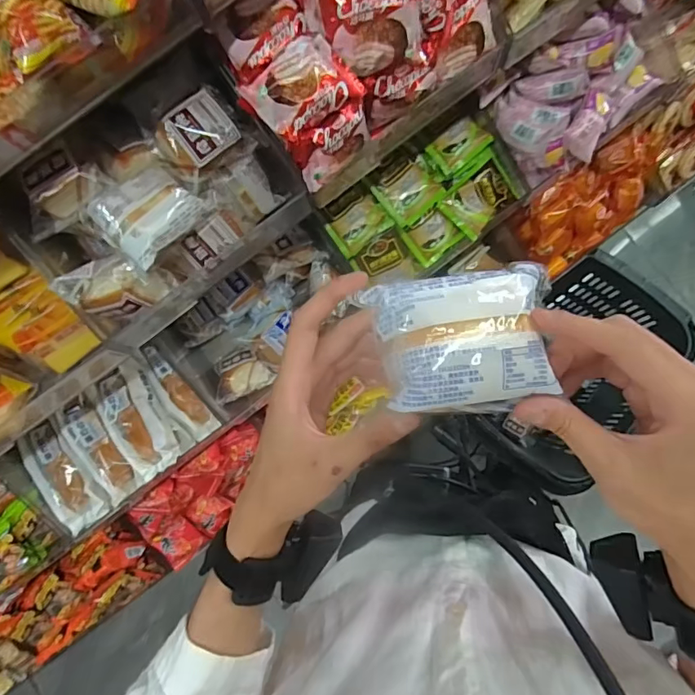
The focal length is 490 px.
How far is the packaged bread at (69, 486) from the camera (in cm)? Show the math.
Edges: (26, 435), (93, 524)
True size ≈ 17.4 cm
Apparent size = √((93 - 26)² + (524 - 435)²) = 111 px
Depth = focal length × true size / apparent size = 490 × 17.4 / 111 = 76.8 cm
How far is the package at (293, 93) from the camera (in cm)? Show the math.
Edges: (265, 124), (340, 60)
True size ≈ 10.1 cm
Apparent size = √((340 - 265)² + (124 - 60)²) = 99 px
Depth = focal length × true size / apparent size = 490 × 10.1 / 99 = 50.0 cm
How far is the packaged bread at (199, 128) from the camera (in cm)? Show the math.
Edges: (163, 153), (225, 108)
True size ≈ 8.7 cm
Apparent size = √((225 - 163)² + (153 - 108)²) = 77 px
Depth = focal length × true size / apparent size = 490 × 8.7 / 77 = 55.4 cm
